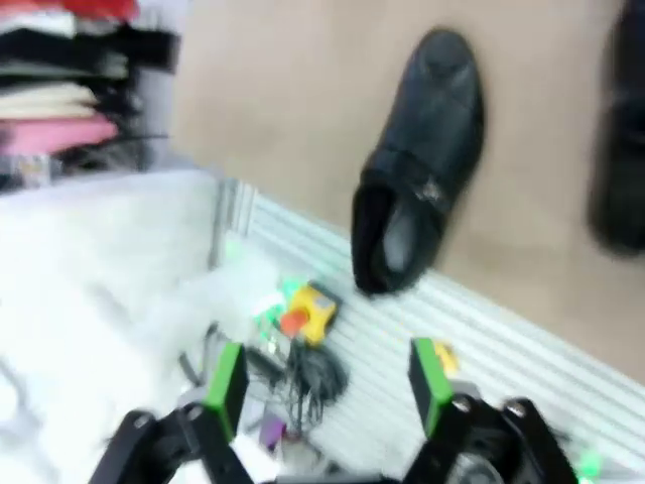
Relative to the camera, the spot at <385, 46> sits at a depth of 350 mm.
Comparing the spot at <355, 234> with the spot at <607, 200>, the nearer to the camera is the spot at <607, 200>.
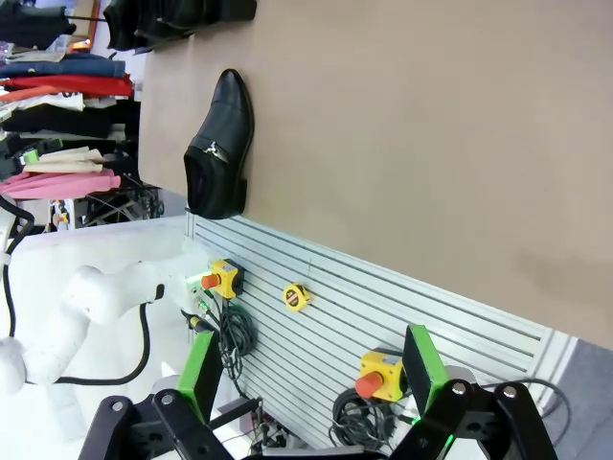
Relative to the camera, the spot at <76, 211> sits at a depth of 2980 mm.
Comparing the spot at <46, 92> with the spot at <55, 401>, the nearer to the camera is the spot at <46, 92>.
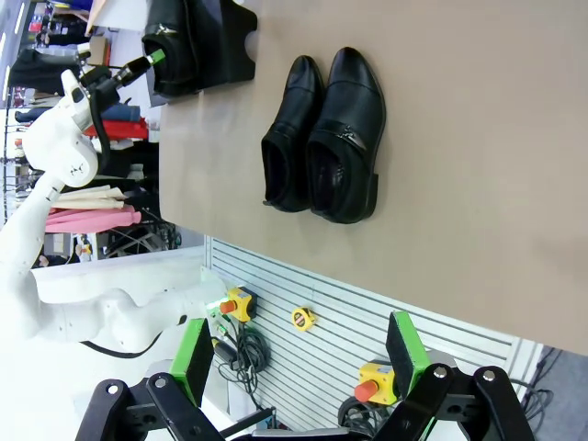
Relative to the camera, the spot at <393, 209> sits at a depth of 479 mm.
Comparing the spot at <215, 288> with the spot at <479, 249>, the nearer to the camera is the spot at <479, 249>.
